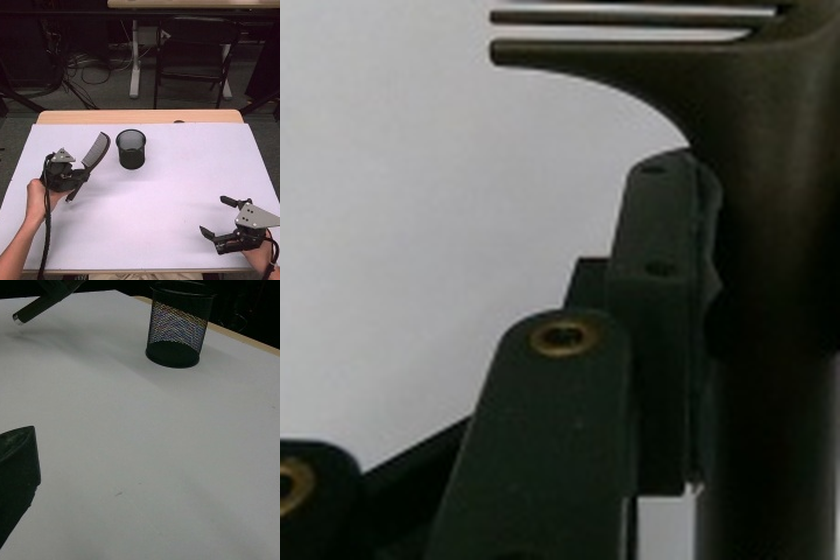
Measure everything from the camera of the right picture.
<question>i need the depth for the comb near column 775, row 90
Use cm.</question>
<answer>It's roughly 8.8 cm from the lens.</answer>
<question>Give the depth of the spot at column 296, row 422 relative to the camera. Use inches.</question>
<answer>I'd estimate 6.9 in.</answer>
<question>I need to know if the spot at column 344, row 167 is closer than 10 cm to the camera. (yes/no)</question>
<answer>No.</answer>
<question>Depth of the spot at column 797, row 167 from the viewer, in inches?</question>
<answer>I'd say 3.6 in.</answer>
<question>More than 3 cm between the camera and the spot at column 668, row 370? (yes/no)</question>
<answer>Yes.</answer>
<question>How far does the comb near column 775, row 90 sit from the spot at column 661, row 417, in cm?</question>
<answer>It comes to 3.9 cm.</answer>
